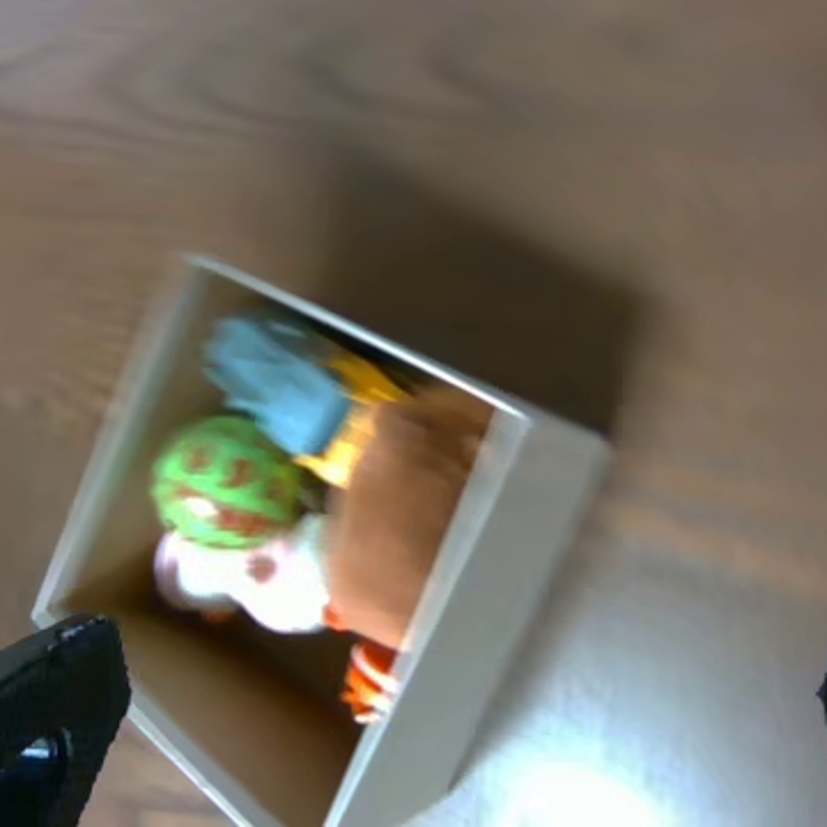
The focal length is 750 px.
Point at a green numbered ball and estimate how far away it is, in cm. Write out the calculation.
Pixel: (228, 478)
Edge pixels: (174, 442), (275, 536)
Apparent span = √((275 − 174)² + (536 − 442)²) = 138 px
True span ≈ 6.2 cm
Distance = focal length × true span / apparent span = 750 × 6.2 / 138 = 33.7 cm
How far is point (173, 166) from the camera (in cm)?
50.0
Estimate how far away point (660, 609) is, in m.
0.318
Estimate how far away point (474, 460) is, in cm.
28.2
